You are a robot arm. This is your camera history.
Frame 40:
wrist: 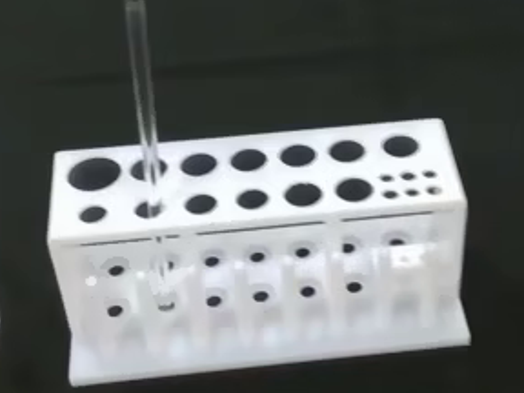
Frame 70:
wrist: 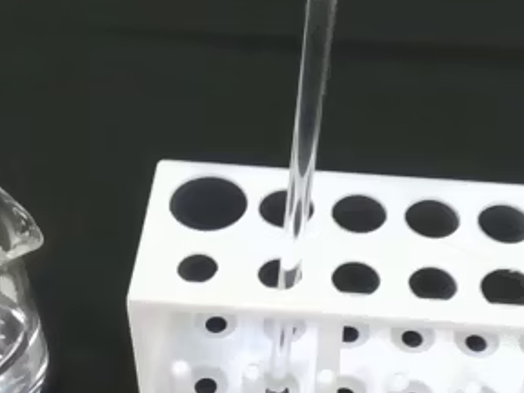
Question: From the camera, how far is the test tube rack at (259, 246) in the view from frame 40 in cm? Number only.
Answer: 62.5

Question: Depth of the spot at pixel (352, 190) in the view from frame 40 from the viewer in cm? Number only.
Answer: 62.5

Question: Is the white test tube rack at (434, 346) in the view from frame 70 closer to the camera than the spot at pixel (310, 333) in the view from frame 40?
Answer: Yep

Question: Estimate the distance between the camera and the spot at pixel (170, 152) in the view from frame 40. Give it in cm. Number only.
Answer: 64.7

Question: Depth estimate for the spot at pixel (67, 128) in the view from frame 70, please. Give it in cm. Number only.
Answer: 58.7

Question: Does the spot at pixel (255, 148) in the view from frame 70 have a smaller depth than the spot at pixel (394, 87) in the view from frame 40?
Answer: Yep

